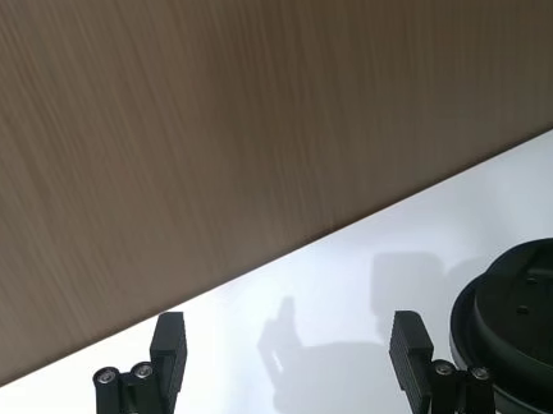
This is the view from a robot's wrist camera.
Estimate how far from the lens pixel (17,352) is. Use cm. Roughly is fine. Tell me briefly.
Measured from the camera, pixel (17,352) is 36 centimeters away.
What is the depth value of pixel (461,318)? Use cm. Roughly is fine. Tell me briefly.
The distance from the camera to pixel (461,318) is 19 centimeters.
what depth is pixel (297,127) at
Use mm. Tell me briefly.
Looking through the camera, pixel (297,127) is about 402 millimeters away.
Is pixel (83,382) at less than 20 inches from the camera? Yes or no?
Yes
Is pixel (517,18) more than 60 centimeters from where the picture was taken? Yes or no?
No
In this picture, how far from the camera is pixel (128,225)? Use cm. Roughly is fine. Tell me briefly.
Seen from the camera, pixel (128,225) lies at a depth of 36 centimeters.
